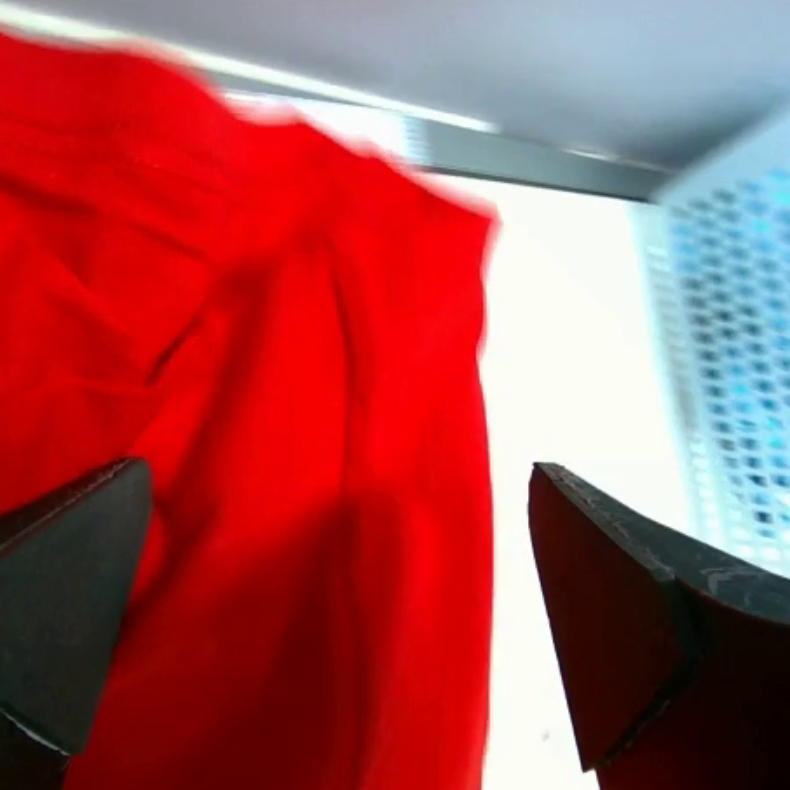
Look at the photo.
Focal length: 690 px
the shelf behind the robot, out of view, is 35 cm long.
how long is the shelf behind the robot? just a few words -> 35 cm long
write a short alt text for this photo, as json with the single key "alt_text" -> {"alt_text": "red fabric on a white surface between two dark gripper fingers, with a pale perforated object at the right"}
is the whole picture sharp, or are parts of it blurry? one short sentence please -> parts of it are blurry, especially the background toward the top and right.
left or right to line up w/ the red t-shirt at (164,323)? -> left
Let me know the depth of the red t-shirt at (164,323). Round it. -> about 7 in
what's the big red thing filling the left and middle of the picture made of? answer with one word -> fabric
